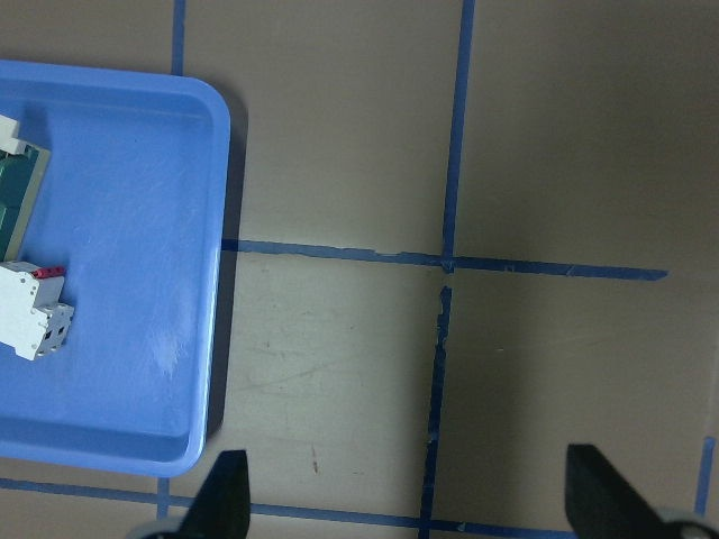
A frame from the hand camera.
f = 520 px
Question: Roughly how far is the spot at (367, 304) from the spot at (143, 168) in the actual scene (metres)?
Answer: Best guess: 0.225 metres.

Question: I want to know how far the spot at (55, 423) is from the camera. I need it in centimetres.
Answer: It's roughly 46.6 centimetres from the lens.

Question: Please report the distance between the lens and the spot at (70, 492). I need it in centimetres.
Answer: The depth is 47.9 centimetres.

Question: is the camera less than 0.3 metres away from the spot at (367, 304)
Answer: no

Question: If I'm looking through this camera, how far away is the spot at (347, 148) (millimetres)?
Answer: The depth is 439 millimetres.

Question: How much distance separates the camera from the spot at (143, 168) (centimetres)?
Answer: Roughly 44.4 centimetres from the viewpoint.

